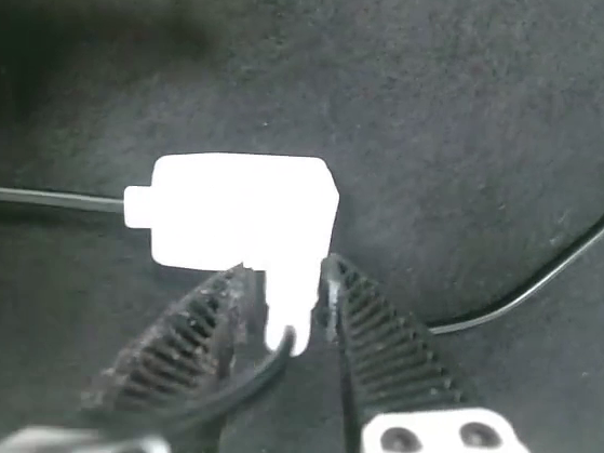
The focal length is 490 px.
point (525, 269)/point (116, 213) farther from lens = Point (525, 269)
point (47, 57) z distance from camera = 14 cm
point (283, 452) distance to camera = 17 cm
camera range to point (567, 34) = 16 cm
point (386, 97) distance to camera = 15 cm
point (132, 156) depth estimate = 15 cm
